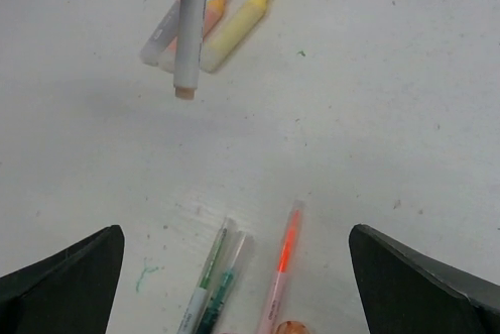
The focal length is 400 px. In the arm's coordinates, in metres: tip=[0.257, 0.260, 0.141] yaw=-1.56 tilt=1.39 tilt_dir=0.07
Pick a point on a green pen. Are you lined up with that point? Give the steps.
Green pen: pixel (209, 274)
Going straight down, the gripper lands at: (302, 293)
Offset right in the image ≈ -0.065 m
Offset up in the image ≈ 0.018 m
Image right, in the arm's axes = (cos(yaw), sin(yaw)) = (cos(-1.56), sin(-1.56)) = (0.011, -1.000)
Image up, in the arm's axes = (-sin(yaw), cos(yaw)) = (1.000, 0.011)
Move = offset right * image right + offset up * image up = -0.065 * (0.011, -1.000) + 0.018 * (1.000, 0.011) = (0.017, 0.065) m
Target = tip + move = (0.257, 0.260) + (0.017, 0.065) = (0.274, 0.325) m
Distance to move = sqrt(0.017^2 + 0.065^2) = 0.067 m
Lined up (within 0.02 m)? 0.067 >= 0.02, so no
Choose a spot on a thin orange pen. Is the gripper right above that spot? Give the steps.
Thin orange pen: pixel (272, 305)
Going straight down, the gripper lands at: (302, 293)
Offset right in the image ≈ -0.018 m
Offset up in the image ≈ -0.007 m
Image right, in the arm's axes = (cos(yaw), sin(yaw)) = (cos(-1.56), sin(-1.56)) = (0.011, -1.000)
Image up, in the arm's axes = (-sin(yaw), cos(yaw)) = (1.000, 0.011)
Move = offset right * image right + offset up * image up = -0.018 * (0.011, -1.000) + (-0.007) * (1.000, 0.011) = (-0.007, 0.018) m
Target = tip + move = (0.257, 0.260) + (-0.007, 0.018) = (0.250, 0.278) m
Distance to move = sqrt((-0.007)^2 + 0.018^2) = 0.019 m
Lined up (within 0.02 m)? 0.019 < 0.02, so yes
